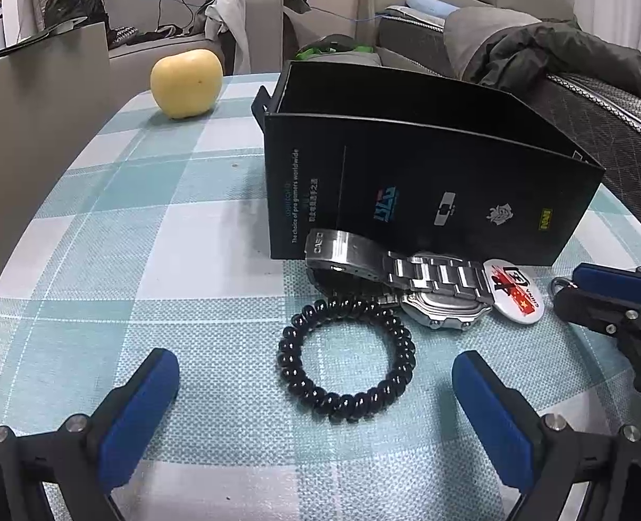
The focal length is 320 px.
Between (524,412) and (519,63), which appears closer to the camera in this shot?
(524,412)

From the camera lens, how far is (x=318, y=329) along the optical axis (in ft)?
0.426

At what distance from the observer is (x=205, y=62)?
253 mm

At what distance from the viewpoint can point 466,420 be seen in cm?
10.3

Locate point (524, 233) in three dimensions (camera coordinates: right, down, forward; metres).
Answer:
(0.109, -0.015, 0.148)

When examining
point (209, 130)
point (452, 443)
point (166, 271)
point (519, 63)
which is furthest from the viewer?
point (519, 63)

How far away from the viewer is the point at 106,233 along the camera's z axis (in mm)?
163

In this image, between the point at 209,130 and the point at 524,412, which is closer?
the point at 524,412

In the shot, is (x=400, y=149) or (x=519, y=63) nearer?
(x=400, y=149)

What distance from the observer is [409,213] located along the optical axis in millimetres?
136

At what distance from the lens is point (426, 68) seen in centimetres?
109.7

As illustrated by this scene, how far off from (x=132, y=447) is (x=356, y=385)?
8.0cm

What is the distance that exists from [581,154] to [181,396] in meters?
0.230

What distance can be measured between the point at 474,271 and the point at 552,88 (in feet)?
2.462

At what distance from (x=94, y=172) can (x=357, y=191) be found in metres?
0.225

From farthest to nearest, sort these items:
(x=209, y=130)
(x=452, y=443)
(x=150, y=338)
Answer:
(x=209, y=130)
(x=150, y=338)
(x=452, y=443)

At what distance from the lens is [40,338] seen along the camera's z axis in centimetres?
10.9

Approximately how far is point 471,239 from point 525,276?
4.1 centimetres

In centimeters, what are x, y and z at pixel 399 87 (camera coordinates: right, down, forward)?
(5.5, -12.0, 19.7)

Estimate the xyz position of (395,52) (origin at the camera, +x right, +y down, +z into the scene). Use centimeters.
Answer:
(37.4, -102.0, 132.6)

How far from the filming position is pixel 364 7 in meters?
1.414

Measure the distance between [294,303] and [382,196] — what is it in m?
0.058

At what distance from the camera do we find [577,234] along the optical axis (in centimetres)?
19.6
